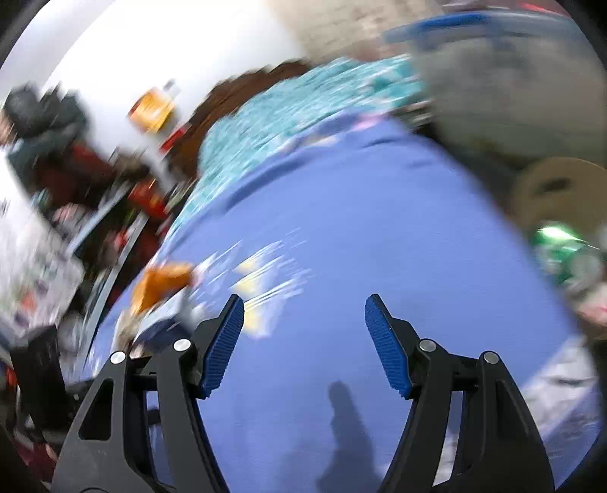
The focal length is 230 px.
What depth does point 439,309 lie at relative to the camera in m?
0.136

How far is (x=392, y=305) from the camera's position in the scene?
0.161 m

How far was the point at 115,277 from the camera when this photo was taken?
3.945 ft

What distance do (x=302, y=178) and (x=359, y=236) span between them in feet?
0.733

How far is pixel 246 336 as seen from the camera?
0.219 m

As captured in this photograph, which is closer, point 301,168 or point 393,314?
point 393,314

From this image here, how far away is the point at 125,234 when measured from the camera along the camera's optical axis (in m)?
1.557

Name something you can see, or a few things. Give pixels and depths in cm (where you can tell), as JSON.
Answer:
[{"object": "brown wooden headboard", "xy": [243, 83], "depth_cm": 185.2}, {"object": "beige wastebasket", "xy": [562, 190]}, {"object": "green can", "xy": [558, 243]}, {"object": "teal patterned bedspread", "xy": [296, 110]}, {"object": "blue lid", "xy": [456, 21]}]

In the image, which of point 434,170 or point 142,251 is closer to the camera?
point 434,170

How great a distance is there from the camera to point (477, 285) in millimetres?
127

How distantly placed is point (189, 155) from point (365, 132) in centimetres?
219.4

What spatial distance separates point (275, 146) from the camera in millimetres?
730

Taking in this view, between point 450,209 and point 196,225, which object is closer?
point 450,209

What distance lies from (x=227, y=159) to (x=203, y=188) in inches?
14.82

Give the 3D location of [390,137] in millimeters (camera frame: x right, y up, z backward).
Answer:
(132, 161, -310)

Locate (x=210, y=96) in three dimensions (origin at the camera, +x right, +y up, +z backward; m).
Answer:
(-0.909, 1.451, -1.830)

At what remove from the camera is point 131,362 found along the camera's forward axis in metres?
0.061

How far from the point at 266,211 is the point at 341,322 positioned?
276 mm
